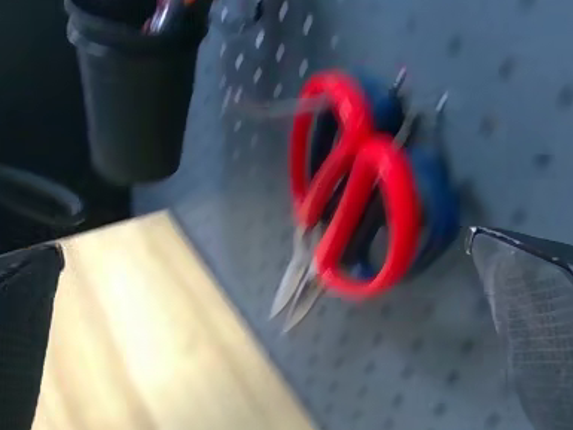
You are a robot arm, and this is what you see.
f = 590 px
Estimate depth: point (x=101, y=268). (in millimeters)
Roughly 522 mm.
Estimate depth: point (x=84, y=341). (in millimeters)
Looks like 455 mm.
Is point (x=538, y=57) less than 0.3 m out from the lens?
yes
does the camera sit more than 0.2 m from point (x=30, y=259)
no
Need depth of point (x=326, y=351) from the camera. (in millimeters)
Around 379 mm.
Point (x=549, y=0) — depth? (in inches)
Maybe 7.7 in.
